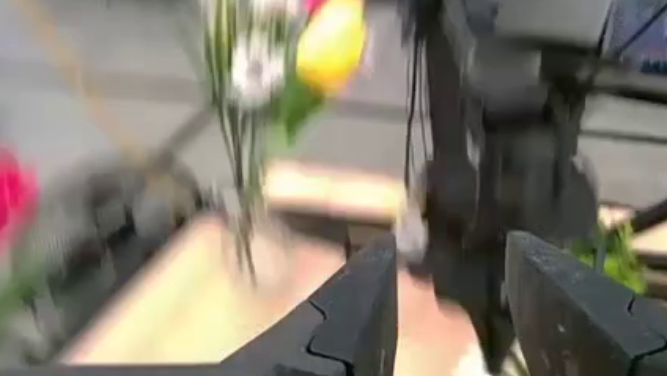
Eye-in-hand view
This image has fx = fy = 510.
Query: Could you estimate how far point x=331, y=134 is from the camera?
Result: About 2539 millimeters from the camera.
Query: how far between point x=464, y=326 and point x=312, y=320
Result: Close to 635 millimeters.
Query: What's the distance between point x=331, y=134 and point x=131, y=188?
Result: My estimate is 1167 millimeters.
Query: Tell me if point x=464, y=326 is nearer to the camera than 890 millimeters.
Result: Yes.
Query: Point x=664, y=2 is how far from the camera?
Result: Looks like 1188 millimeters.
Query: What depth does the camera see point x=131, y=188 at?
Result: Estimated at 1556 millimeters.
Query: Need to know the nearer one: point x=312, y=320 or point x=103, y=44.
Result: Point x=312, y=320 is closer to the camera.
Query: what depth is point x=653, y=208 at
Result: 596 millimeters from the camera.
